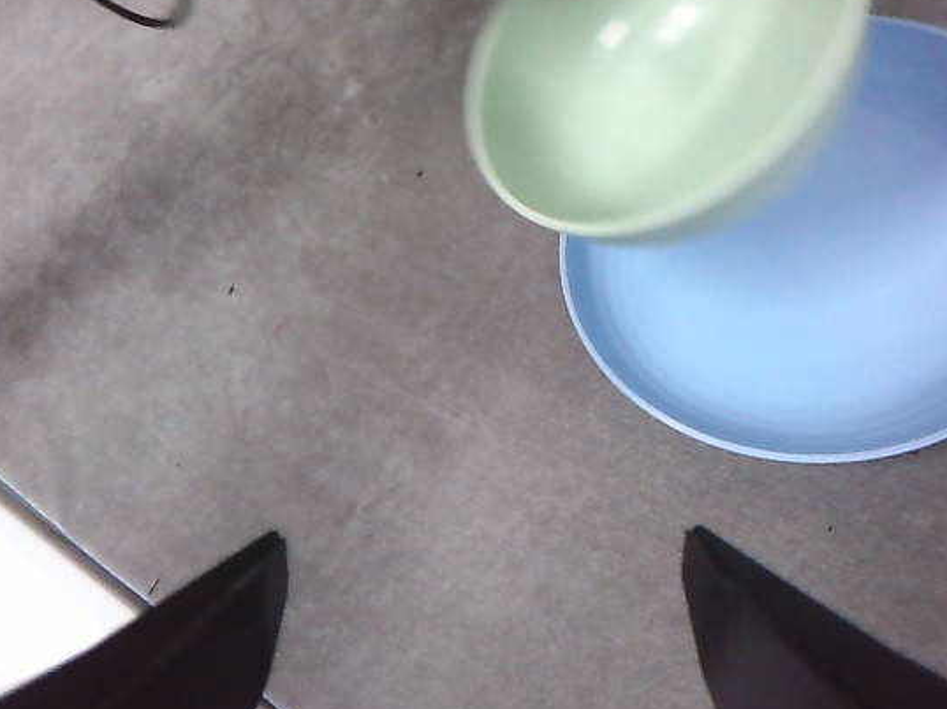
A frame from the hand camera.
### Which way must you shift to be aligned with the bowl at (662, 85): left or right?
From what I can see, right.

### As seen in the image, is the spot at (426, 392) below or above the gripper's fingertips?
In the image, the spot at (426, 392) is above the gripper's fingertips.

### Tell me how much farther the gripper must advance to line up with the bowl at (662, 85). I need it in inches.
Something like 8.6 in.

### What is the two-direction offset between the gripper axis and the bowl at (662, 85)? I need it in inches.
The gripper should go 2.7 in to the right and 2.4 in up.

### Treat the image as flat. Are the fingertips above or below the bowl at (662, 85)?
In the image, the fingertips are below the bowl at (662, 85).

